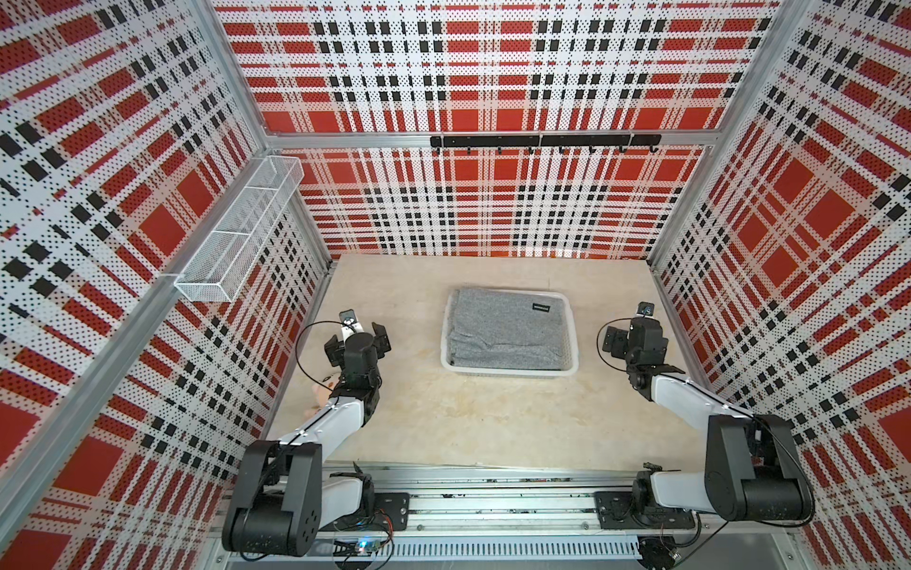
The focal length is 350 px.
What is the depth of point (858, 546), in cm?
61.6
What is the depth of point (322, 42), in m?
0.76
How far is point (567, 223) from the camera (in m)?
1.18
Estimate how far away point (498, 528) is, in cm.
73.9
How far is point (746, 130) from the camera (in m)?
0.86
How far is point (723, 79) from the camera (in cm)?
82.7
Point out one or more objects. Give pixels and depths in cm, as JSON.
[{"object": "black hook rail", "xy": [468, 142], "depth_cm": 90.6}, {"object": "white wire mesh shelf", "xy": [218, 270], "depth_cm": 70.1}]
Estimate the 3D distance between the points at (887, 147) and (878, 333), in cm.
30.6
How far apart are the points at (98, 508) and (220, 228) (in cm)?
50.2
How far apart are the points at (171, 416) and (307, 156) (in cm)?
69.6
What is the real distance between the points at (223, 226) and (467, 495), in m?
0.79
